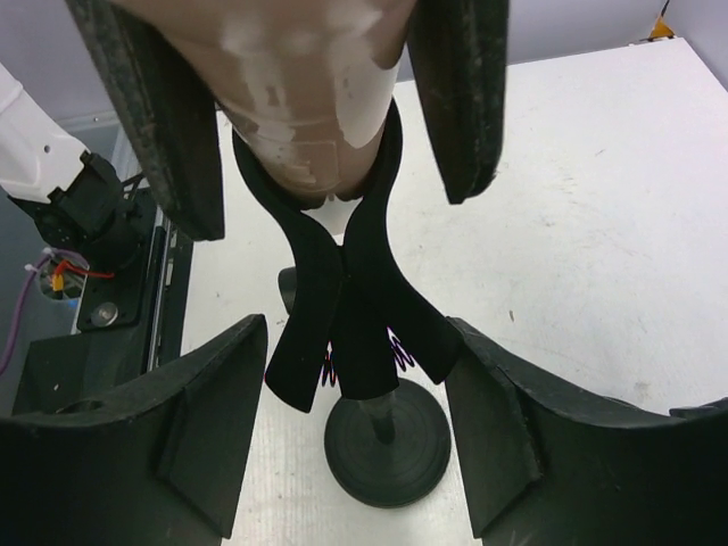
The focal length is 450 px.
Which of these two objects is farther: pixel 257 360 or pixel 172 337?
pixel 172 337

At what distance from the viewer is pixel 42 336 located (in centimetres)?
50.2

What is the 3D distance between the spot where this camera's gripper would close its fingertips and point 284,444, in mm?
305

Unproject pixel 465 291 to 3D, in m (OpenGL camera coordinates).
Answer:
(0.110, -0.021, -0.472)

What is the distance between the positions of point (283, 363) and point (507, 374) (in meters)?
0.06

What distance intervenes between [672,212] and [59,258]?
28.69 inches

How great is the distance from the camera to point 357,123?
0.08 metres

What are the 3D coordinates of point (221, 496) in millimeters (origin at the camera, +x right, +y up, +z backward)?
(-33, -53, -105)

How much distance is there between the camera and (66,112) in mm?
699

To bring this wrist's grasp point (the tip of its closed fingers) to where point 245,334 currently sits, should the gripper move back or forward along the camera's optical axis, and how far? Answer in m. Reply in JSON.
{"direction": "back", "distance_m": 0.025}

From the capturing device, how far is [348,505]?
37.9 centimetres

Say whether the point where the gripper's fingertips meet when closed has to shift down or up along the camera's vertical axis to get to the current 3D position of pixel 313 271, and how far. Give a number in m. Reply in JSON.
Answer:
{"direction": "up", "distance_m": 0.019}

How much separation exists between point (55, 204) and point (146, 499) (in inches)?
17.03

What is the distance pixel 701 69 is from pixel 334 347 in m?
0.74

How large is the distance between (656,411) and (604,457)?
42.3 cm

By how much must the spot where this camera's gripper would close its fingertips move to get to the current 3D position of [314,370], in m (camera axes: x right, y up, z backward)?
(-0.009, -0.007, 0.034)

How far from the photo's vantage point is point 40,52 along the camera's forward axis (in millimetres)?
618

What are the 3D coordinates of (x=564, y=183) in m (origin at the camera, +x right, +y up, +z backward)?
(0.242, 0.105, -0.532)

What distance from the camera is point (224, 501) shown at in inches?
4.25

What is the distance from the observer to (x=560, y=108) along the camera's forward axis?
598 millimetres

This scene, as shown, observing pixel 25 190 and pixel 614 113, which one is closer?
pixel 25 190

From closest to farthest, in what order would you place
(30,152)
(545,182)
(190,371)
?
(190,371), (30,152), (545,182)

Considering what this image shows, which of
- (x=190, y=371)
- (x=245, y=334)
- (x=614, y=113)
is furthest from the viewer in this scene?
(x=614, y=113)

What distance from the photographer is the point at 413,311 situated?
0.12 metres

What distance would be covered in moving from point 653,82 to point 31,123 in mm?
725

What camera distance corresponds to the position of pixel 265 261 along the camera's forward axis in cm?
52.1

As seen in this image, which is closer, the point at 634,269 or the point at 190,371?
the point at 190,371
